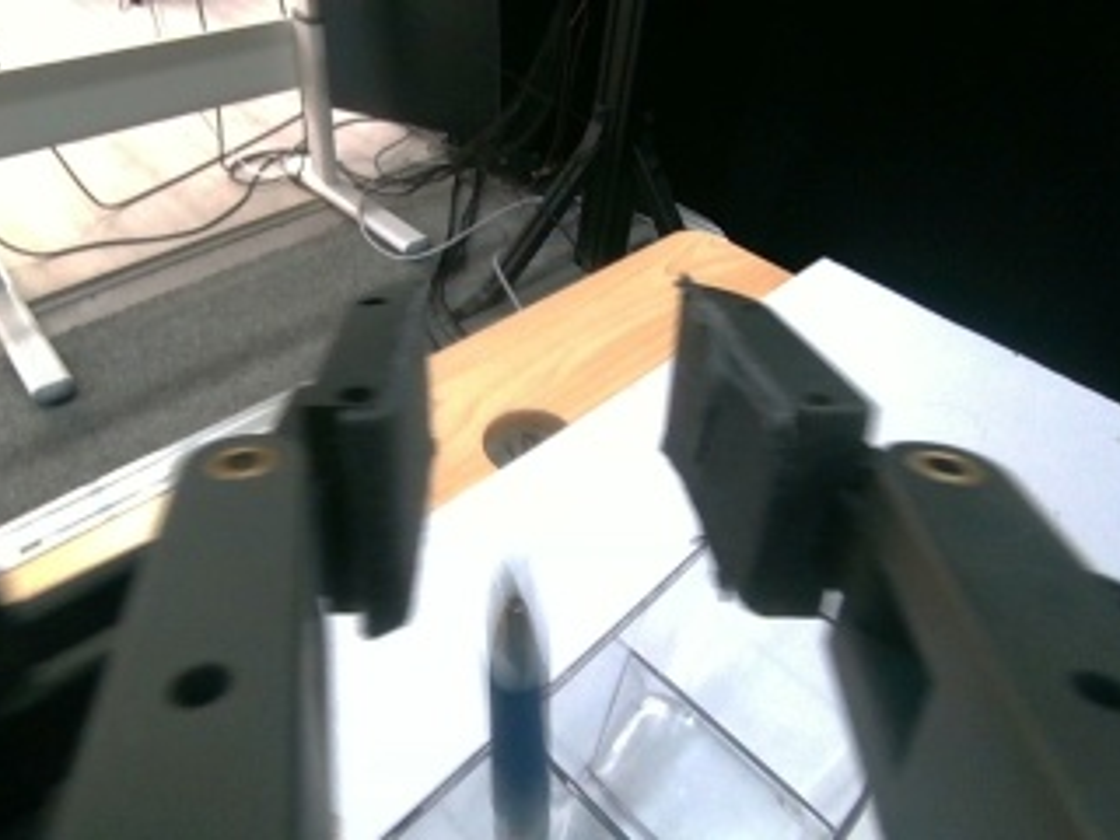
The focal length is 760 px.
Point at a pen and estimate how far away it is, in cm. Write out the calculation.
Pixel: (519, 719)
Opposite edges: (491, 704), (547, 702)
Span in pixels = √((547 − 491)² + (704 − 702)²) = 56 px
True span ≈ 1.1 cm
Distance = focal length × true span / span in pixels = 760 × 1.1 / 56 = 14.9 cm
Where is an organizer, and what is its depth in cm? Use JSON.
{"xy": [705, 701], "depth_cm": 27.0}
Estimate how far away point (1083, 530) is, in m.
0.340
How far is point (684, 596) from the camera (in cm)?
19.5
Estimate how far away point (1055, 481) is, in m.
0.360
